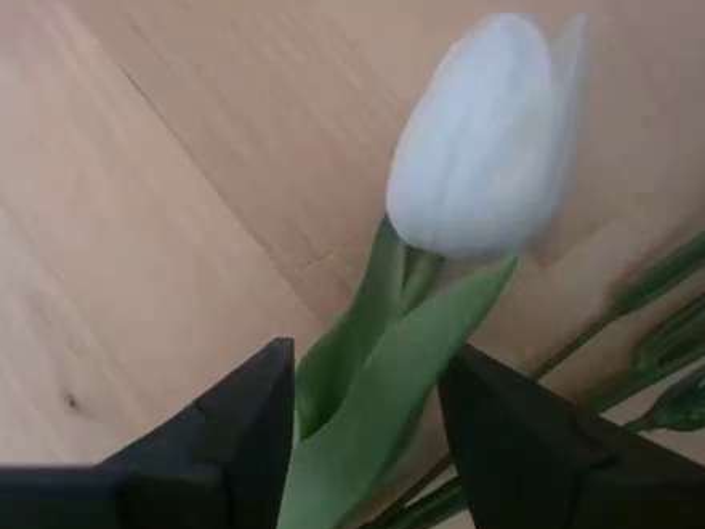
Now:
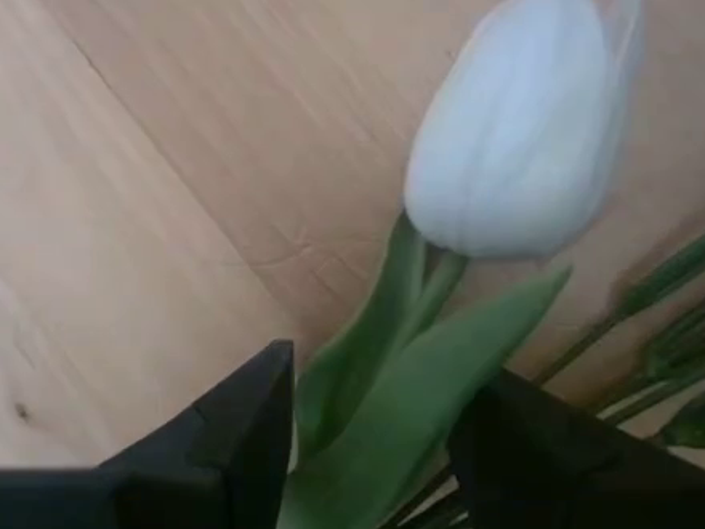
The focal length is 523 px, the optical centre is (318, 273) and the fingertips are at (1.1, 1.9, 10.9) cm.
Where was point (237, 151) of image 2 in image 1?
[266, 165]
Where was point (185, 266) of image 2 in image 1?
[220, 269]
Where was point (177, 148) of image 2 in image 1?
[213, 164]
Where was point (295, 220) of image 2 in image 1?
[319, 228]
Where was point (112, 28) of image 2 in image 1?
[158, 59]
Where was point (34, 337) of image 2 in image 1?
[84, 334]
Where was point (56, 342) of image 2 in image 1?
[103, 338]
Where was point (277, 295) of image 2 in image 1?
[303, 296]
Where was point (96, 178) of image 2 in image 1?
[142, 190]
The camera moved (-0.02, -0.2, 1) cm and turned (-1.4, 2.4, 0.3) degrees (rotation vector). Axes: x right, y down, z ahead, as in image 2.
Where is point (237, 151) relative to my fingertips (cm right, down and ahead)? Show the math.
Same point in image 1: (266, 165)
Lens distortion: small
Without the rotation = (266, 165) rotated by (1.4, -2.4, -0.3) degrees = (243, 151)
Shift in x = 243 - 237 = 6 px, too small to triangulate
Depth ≈ 9.7 cm
Right of the camera = (x - centre x) · depth / focal length = (237 - 318) · 9.7 / 523 = -1.5 cm
Down from the camera = (y - centre y) · depth / focal length = (151 - 273) · 9.7 / 523 = -2.3 cm
From the fingertips = (right, down, depth) - fingertips = (-1.5, -2.3, 9.7) - (1.1, 1.9, 10.9) = (-2.6, -4.2, -1.2) cm
Would the fingertips close on that exact spot? no
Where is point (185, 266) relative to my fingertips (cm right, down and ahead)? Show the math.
Same point in image 1: (220, 269)
Lens distortion: small, but the shift is too small to rely on once the turn is undone
Depth ≈ 10.1 cm
Right of the camera = (x - centre x) · depth / focal length = (185 - 318) · 10.1 / 523 = -2.6 cm
Down from the camera = (y - centre y) · depth / focal length = (266 - 273) · 10.1 / 523 = -0.1 cm
From the fingertips = (right, down, depth) - fingertips = (-2.6, -0.1, 10.1) - (1.1, 1.9, 10.9) = (-3.7, -2.0, -0.8) cm
Would the fingertips close on that exact spot? no
